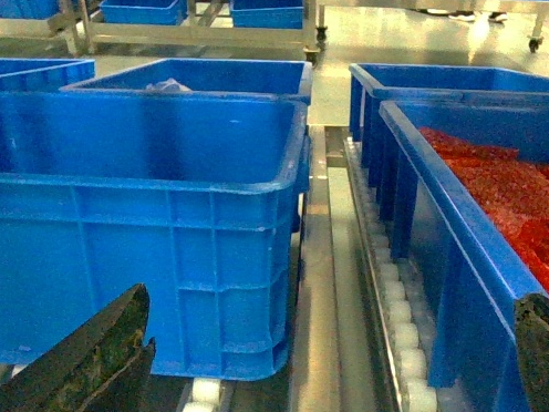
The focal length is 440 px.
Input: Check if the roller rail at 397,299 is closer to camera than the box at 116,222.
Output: No
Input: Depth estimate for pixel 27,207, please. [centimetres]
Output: ~30.4 centimeters
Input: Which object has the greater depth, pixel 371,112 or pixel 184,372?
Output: Pixel 371,112
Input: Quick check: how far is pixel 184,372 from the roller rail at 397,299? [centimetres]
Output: ~23.9 centimeters
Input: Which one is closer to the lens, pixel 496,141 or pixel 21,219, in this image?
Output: Pixel 21,219
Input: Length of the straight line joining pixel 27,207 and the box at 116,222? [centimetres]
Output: ~6.3 centimeters
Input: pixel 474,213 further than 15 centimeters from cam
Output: Yes
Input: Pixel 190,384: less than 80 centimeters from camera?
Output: Yes
